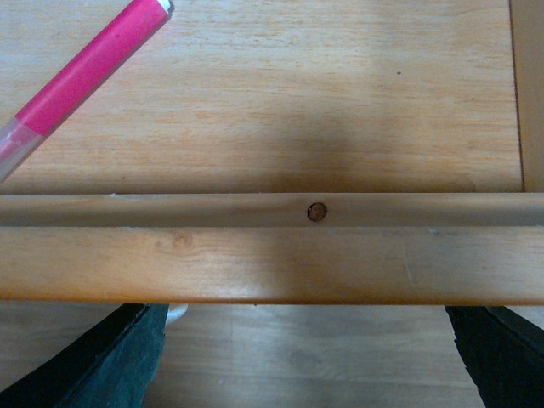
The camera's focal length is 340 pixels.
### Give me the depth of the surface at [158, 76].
Maybe 0.153 m.

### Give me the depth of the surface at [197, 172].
Maybe 0.144 m.

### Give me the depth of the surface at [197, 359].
Maybe 0.466 m.

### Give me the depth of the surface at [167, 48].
Maybe 0.155 m.

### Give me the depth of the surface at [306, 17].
Maybe 0.158 m.

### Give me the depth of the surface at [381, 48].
Maybe 0.155 m.

